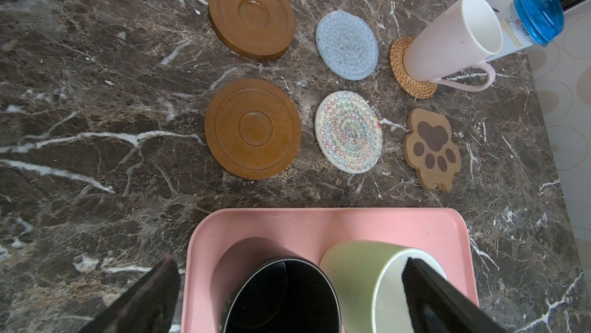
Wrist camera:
If a perception system reported the blue-grey round near (346, 45)'s side relative to the gripper in the camera view with left and right swapped by a bug, which side would it report, left or right?

left

Does the part of the orange rattan coaster near (400, 72) fall inside the left half of the frame?

no

